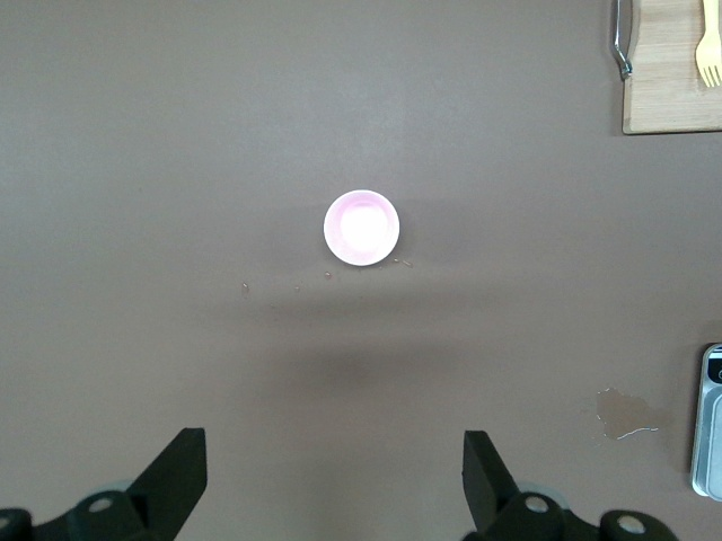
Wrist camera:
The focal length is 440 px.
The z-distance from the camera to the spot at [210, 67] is 49.5 cm.
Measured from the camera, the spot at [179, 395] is 56.5 cm away.
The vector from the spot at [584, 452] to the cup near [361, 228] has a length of 41.7 cm.
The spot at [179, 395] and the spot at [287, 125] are 36.7 cm apart.
